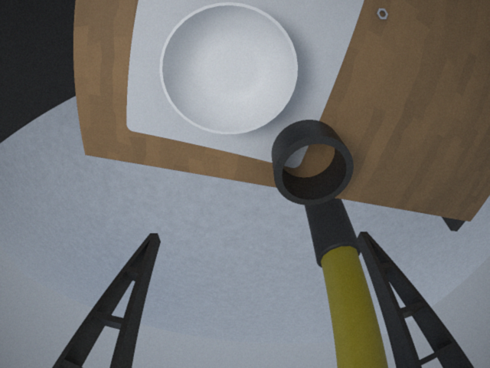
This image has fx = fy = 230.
Prompt: To get my fingers lined up with the roll of tape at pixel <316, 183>, which way and how far do I move sideways?
Response: 8.8 centimetres to the right

Prompt: What about the spot at pixel <374, 202>, within 60 centimetres of the jaw tips? Answer yes or no.
Response: yes

Prompt: Does the extended centerline of the gripper come within 4 centimetres of the bowl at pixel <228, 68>? Answer yes or no.
Response: no

